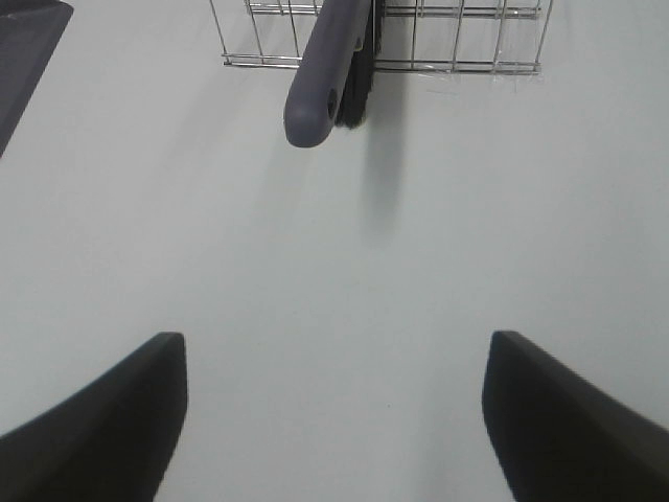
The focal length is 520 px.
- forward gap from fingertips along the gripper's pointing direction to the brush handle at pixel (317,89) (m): 0.210
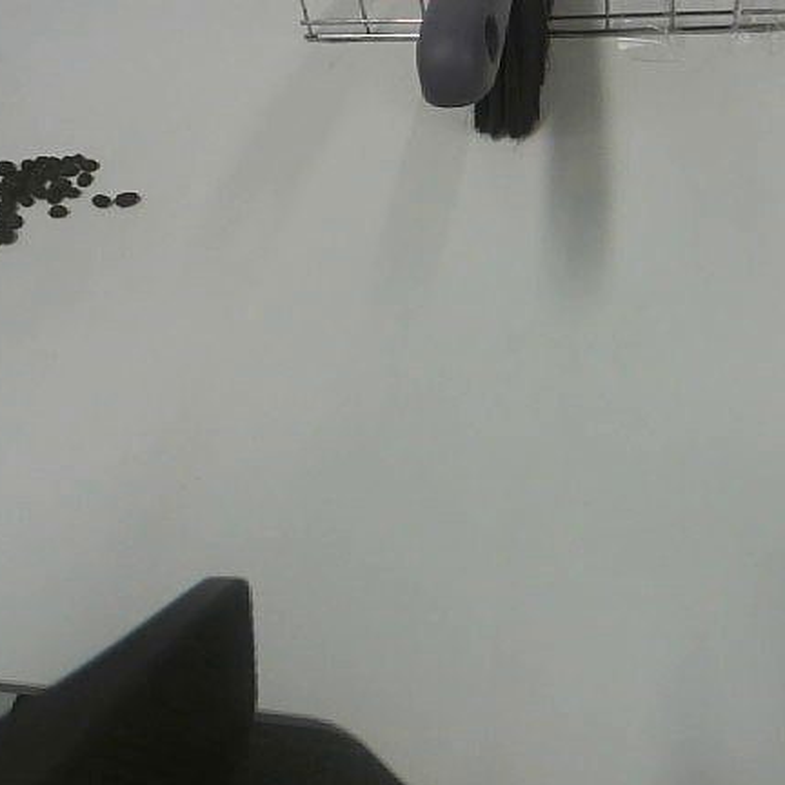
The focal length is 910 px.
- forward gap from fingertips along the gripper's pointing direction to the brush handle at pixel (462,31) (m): 0.262
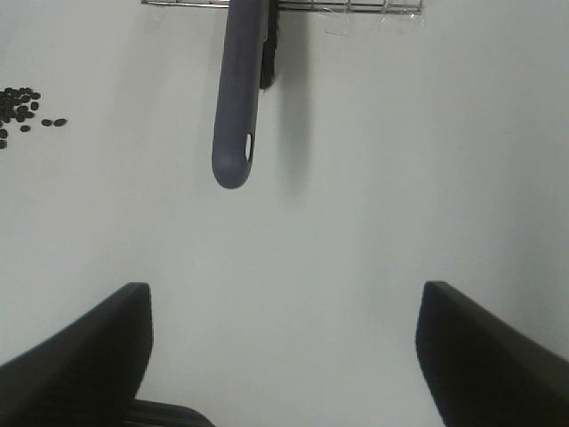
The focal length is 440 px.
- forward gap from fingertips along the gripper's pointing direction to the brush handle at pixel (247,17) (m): 0.265
